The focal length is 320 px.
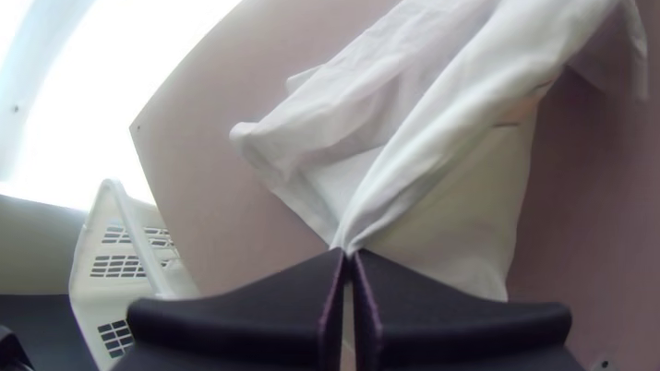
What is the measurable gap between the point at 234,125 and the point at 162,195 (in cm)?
14.8

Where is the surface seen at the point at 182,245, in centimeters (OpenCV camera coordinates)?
(-19.2, 7.9, 37.7)

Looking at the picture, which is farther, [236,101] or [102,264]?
[102,264]

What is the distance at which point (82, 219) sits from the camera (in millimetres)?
685

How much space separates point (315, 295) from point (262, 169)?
0.274 m

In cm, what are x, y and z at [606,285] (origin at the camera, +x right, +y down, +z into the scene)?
(26.1, 10.0, 20.7)

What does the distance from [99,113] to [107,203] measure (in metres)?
0.240

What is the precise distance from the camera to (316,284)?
0.225 ft

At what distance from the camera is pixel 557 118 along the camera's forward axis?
0.816 ft

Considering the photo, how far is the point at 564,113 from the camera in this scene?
246 millimetres

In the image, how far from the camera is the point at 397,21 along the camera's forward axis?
0.920ft

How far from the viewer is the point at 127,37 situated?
46.3 cm

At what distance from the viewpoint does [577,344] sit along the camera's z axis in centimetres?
20.7

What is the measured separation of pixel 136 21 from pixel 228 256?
0.464 metres

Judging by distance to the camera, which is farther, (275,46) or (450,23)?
(275,46)

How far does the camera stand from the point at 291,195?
31.6 centimetres

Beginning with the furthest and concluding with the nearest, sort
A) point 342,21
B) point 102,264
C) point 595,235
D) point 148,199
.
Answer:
point 102,264 > point 148,199 > point 342,21 > point 595,235
